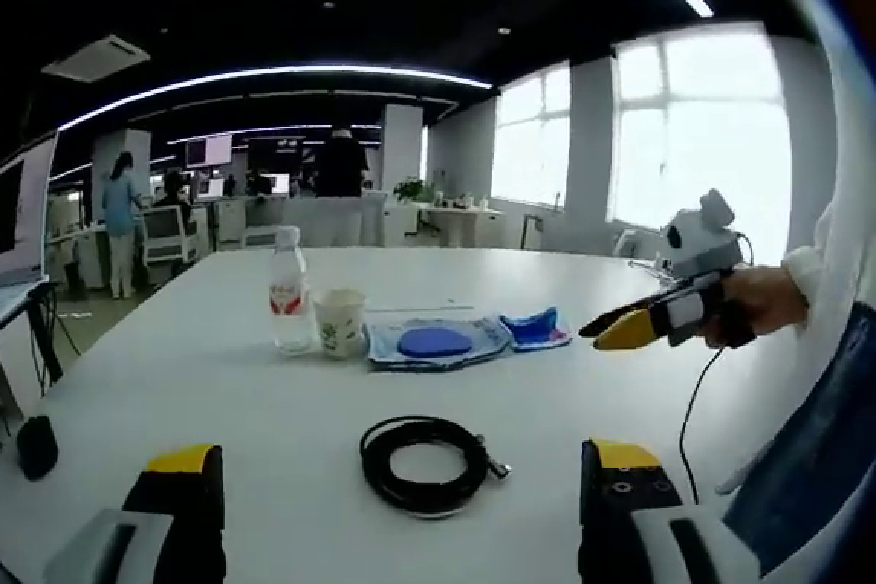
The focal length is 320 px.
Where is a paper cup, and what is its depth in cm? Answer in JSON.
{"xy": [338, 309], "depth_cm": 40.2}
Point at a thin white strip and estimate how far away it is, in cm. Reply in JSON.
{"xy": [294, 68], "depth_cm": 320.3}
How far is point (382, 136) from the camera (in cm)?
544.4
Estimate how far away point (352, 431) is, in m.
0.302
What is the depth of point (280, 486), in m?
0.227
